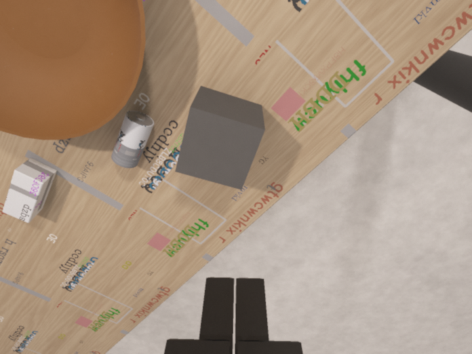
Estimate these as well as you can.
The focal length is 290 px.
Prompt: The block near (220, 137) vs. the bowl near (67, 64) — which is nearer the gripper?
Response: block

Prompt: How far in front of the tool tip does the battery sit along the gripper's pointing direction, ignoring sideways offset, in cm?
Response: 15.3

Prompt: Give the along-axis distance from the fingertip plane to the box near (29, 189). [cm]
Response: 15.3

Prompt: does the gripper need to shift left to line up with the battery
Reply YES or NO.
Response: YES.

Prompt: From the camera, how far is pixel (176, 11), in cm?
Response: 23.6

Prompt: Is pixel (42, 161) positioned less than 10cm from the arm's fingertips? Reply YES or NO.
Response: NO.

